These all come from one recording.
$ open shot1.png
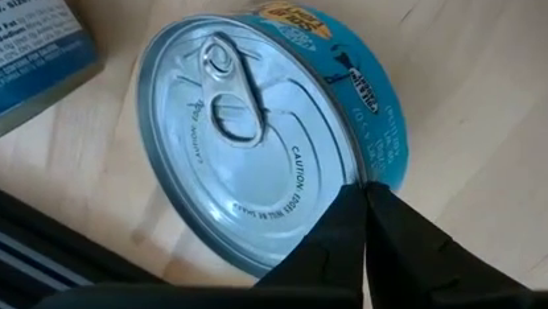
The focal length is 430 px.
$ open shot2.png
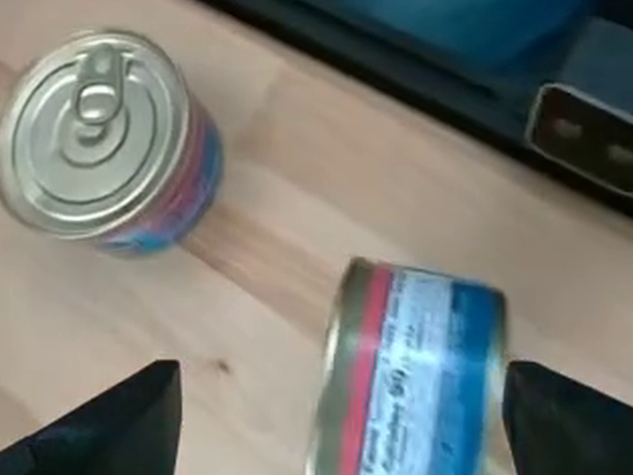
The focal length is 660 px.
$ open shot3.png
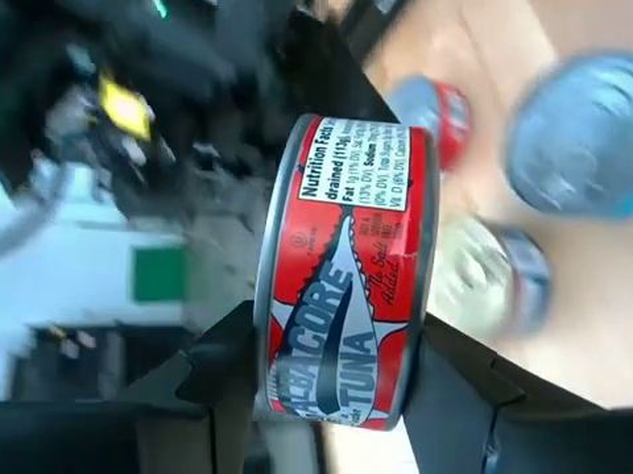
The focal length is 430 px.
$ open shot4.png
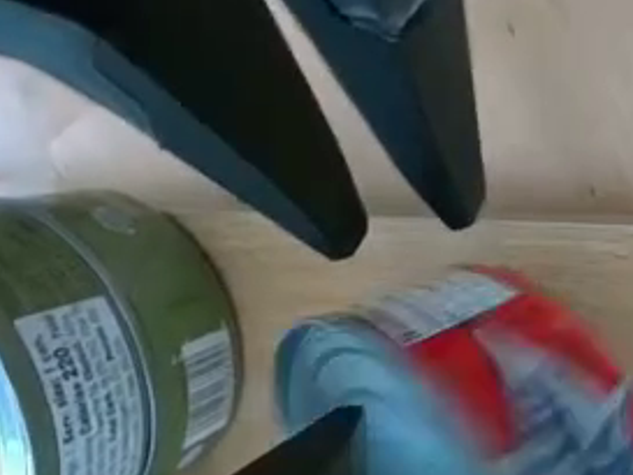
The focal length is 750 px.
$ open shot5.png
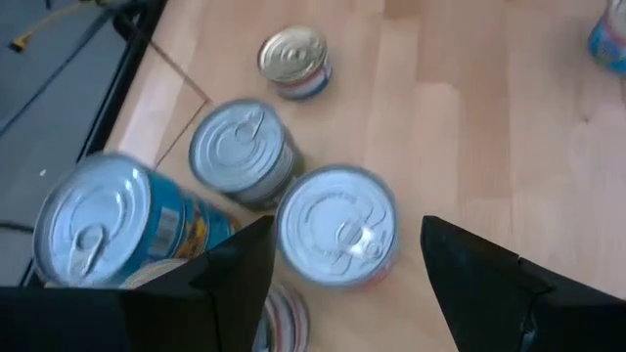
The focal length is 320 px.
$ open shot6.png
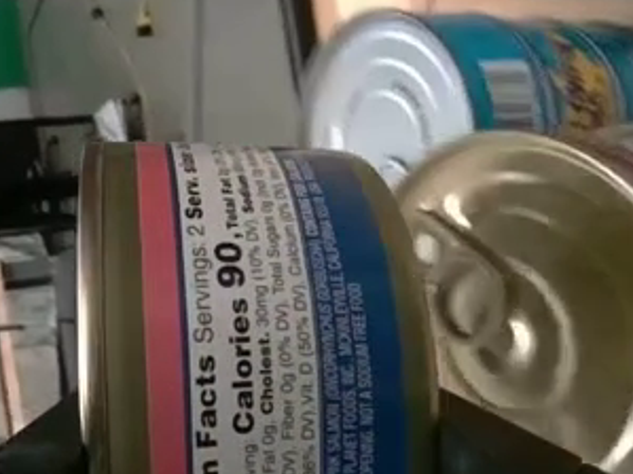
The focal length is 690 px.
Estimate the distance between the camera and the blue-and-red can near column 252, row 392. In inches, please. 3.1 in
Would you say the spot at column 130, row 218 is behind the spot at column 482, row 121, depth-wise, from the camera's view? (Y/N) N
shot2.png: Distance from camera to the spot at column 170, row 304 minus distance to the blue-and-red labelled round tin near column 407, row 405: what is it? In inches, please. 4.4 in
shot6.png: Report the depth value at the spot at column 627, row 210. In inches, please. 4.8 in
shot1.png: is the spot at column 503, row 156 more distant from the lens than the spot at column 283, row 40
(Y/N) Y
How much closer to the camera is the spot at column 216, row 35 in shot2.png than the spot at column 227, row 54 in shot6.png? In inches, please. 93.7 in
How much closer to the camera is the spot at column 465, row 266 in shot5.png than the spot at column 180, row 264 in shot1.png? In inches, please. 6.1 in
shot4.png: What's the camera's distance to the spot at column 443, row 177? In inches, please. 4.4 in
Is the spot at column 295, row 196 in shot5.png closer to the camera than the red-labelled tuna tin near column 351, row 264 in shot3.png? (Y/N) N
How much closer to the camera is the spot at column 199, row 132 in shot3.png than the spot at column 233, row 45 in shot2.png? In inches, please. 4.3 in
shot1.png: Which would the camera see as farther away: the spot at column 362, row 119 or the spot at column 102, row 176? The spot at column 102, row 176
